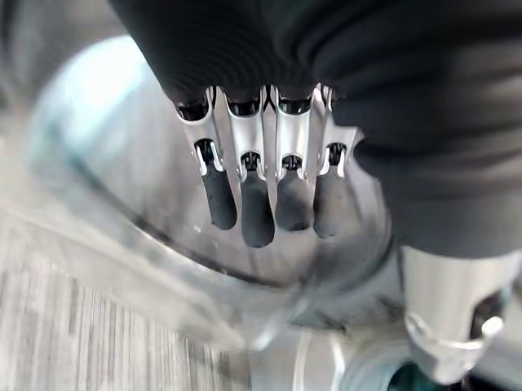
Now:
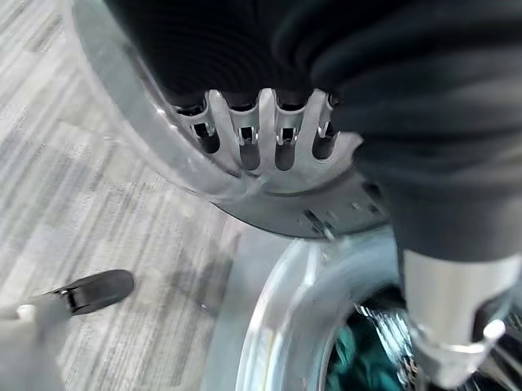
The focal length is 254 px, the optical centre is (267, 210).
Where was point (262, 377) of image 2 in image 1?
out of view
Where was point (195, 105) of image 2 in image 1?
on the gripper
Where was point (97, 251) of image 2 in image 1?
out of view
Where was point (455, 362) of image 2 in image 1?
on the gripper
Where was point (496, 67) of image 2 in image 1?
on the gripper
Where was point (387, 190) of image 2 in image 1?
on the gripper
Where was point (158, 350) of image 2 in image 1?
out of view
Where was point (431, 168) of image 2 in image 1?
on the gripper
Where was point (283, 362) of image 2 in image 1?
out of view
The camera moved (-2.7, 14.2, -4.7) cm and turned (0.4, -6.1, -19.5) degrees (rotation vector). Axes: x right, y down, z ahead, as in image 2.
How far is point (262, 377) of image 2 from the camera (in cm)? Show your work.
Match in image 1: out of view, so can't triangulate
Estimated depth ≈ 35.9 cm
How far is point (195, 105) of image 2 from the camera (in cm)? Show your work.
Match in image 1: it moves with the camera, so can't triangulate
Estimated depth ≈ 10.5 cm
